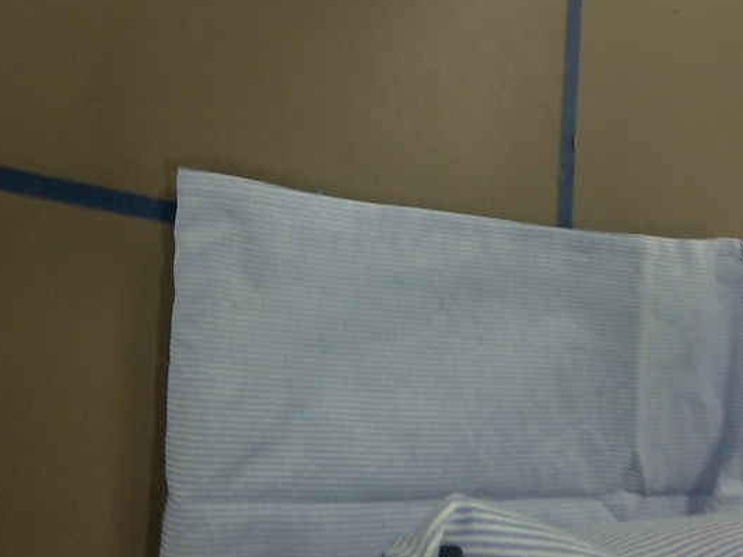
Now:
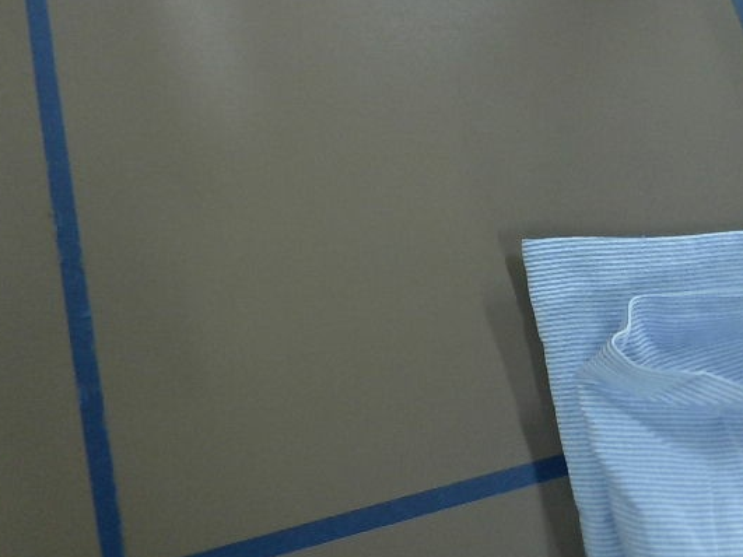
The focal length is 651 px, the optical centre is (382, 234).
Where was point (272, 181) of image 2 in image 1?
out of view
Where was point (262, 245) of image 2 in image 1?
out of view
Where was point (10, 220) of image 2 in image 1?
out of view
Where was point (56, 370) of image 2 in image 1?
out of view
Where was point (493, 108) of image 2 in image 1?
out of view
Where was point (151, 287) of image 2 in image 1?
out of view
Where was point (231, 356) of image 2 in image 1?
out of view
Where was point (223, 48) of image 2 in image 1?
out of view
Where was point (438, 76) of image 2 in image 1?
out of view
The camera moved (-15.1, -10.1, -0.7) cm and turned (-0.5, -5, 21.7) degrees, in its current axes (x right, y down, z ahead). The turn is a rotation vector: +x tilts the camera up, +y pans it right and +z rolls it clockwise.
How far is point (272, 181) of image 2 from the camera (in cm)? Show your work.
In image 1: out of view, so can't triangulate
Estimated depth ≈ 31.7 cm
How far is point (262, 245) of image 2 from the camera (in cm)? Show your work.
In image 1: out of view, so can't triangulate
Estimated depth ≈ 30.9 cm
